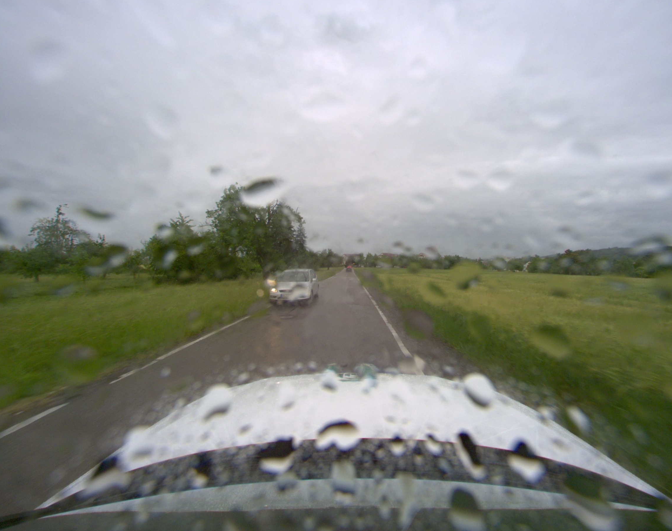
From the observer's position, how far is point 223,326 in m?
7.81

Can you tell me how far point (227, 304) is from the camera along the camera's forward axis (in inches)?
357

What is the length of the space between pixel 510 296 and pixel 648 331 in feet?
20.7

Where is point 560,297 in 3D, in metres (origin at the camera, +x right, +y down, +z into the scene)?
(7.94, 1.14, 9.77)

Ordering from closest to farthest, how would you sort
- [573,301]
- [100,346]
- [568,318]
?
[568,318] < [100,346] < [573,301]

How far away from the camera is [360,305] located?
11.6m

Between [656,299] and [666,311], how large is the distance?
10.8ft

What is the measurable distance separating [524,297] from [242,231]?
22.0 meters

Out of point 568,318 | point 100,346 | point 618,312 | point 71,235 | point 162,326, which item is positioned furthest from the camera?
point 71,235

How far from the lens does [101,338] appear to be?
6.08m

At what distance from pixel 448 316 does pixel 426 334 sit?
68 cm

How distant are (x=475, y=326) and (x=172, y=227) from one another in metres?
40.0

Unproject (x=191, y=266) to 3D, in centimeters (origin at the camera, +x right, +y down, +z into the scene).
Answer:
(-1813, 17, 3662)

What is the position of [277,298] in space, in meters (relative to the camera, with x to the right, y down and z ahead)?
(-2.44, 1.36, 12.02)

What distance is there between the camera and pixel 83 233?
29014 mm

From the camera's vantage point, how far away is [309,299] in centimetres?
1237

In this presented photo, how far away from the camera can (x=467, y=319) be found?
19.8 feet

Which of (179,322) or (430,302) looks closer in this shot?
(179,322)

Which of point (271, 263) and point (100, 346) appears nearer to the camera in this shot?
point (100, 346)

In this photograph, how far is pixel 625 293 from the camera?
466 inches

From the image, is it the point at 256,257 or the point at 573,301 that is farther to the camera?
the point at 256,257

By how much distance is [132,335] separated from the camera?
647cm

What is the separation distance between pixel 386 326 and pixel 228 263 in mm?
30752
